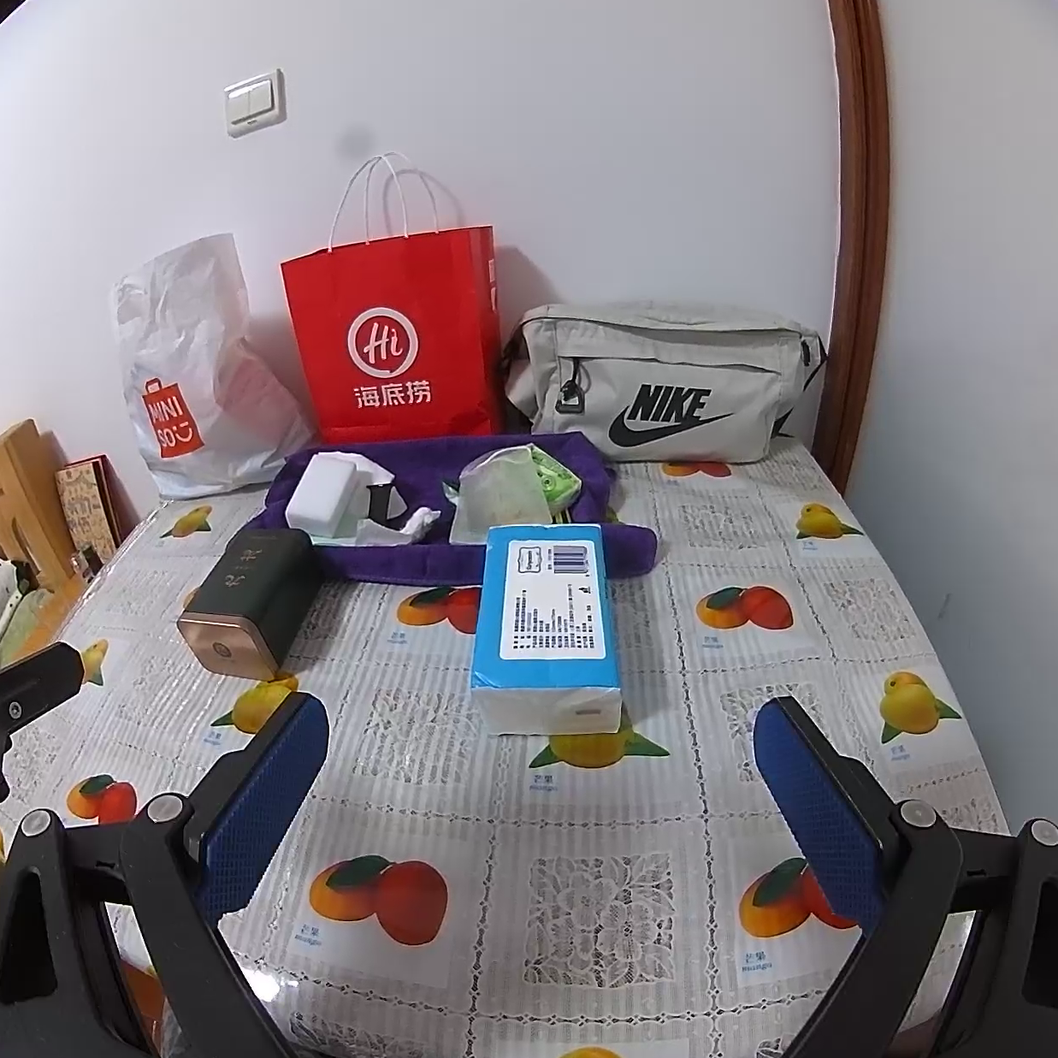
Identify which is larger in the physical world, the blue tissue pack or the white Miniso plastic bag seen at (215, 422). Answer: the white Miniso plastic bag
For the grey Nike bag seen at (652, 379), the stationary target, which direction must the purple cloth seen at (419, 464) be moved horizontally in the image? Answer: right
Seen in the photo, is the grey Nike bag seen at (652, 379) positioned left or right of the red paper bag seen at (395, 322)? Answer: right
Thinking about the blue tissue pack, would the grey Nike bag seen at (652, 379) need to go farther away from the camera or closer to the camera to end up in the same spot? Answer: closer
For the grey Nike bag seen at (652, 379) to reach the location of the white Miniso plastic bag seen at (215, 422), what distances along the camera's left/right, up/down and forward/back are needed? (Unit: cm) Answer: 50.1 cm to the left, 3.9 cm down, 3.5 cm back
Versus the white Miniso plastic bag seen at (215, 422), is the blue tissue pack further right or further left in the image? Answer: right
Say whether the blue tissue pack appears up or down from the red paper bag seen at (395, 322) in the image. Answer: down
